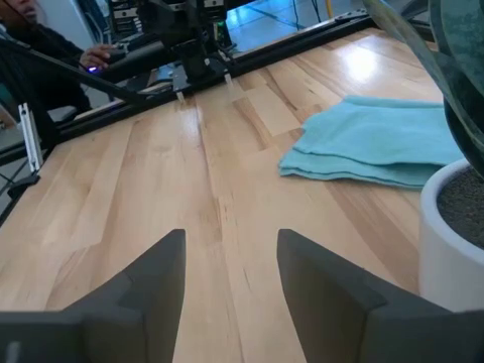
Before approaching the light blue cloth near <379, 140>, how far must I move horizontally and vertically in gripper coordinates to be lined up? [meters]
0.167 m right, 0.020 m down.

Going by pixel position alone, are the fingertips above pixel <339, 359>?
Yes.

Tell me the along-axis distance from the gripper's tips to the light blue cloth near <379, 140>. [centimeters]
23.1 cm.

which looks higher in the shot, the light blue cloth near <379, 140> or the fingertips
The light blue cloth near <379, 140>.

